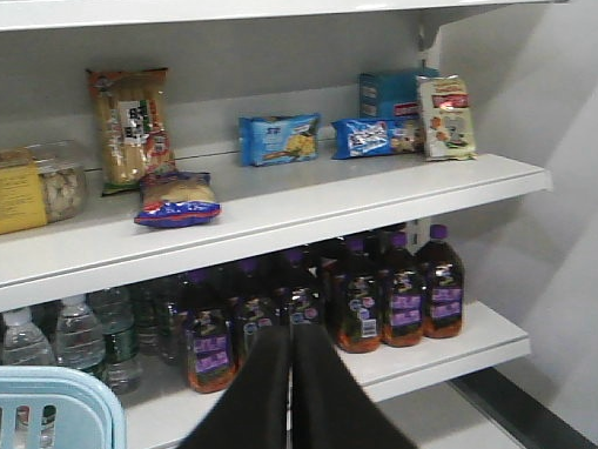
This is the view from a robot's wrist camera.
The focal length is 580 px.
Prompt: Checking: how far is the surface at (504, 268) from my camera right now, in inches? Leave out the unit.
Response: 54.3

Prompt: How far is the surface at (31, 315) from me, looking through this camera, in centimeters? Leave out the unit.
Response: 74.8

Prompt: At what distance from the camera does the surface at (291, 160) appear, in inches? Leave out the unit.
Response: 42.5

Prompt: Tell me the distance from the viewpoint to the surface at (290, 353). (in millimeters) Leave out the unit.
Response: 102

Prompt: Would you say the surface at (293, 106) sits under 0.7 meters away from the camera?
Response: No.

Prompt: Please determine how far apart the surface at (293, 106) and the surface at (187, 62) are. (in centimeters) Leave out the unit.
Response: 22.4

